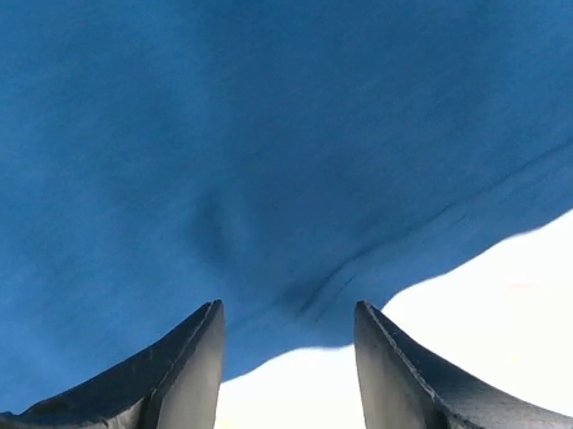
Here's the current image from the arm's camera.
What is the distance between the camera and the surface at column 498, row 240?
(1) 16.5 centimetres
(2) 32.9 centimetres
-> 1
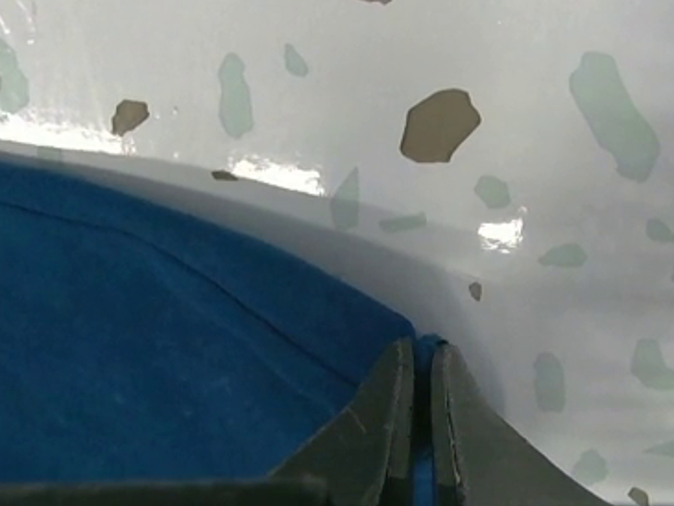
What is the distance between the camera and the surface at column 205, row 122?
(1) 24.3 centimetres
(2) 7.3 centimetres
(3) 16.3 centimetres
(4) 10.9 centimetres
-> 3
